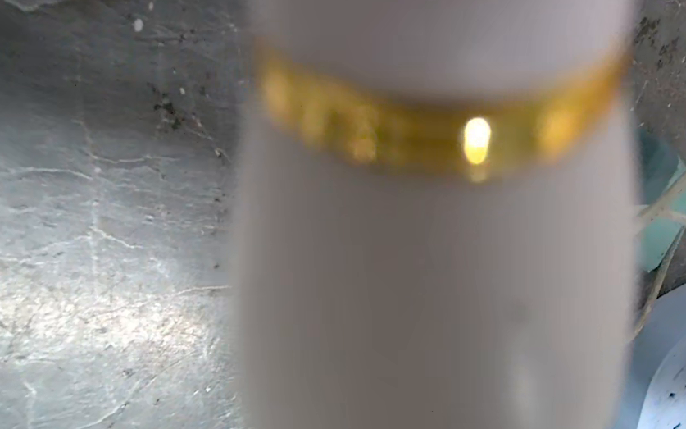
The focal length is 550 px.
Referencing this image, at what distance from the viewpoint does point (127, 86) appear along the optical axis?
0.429 ft

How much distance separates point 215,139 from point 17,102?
39 millimetres

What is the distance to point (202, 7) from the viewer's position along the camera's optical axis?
0.131m

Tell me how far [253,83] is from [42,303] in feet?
0.227

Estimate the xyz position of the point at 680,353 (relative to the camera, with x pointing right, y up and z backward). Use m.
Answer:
(0.163, -0.062, -0.241)

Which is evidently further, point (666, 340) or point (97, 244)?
point (666, 340)

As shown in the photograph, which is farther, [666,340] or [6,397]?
[666,340]

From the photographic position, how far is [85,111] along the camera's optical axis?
0.129 meters

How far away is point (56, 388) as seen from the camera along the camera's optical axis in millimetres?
148

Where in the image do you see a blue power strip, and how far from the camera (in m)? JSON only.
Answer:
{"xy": [676, 403], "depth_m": 0.257}

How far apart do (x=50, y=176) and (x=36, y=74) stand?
20 millimetres

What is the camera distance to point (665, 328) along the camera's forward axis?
24.6cm

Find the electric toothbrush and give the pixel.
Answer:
(430, 284)

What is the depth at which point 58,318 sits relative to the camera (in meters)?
0.142

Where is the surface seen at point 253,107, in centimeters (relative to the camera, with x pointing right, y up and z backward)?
(-2.1, 2.5, -14.4)

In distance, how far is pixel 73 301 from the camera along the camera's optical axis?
142 mm

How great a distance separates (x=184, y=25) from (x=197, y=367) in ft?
0.284

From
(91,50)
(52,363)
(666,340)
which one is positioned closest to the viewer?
(91,50)

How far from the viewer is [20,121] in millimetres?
125
